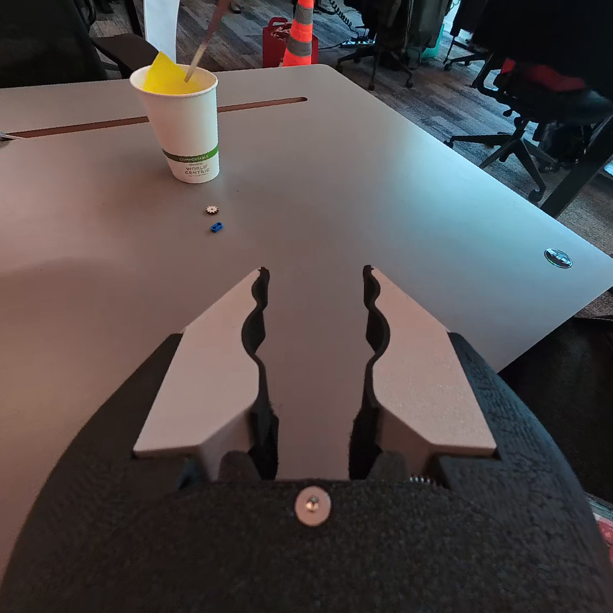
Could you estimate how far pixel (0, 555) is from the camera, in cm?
18.9 cm
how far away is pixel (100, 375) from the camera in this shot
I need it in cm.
25.2 cm
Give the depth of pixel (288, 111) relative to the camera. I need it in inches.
21.7 in
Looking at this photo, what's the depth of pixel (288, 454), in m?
0.229 m
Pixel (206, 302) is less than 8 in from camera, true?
nope
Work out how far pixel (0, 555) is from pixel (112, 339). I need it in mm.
143 mm
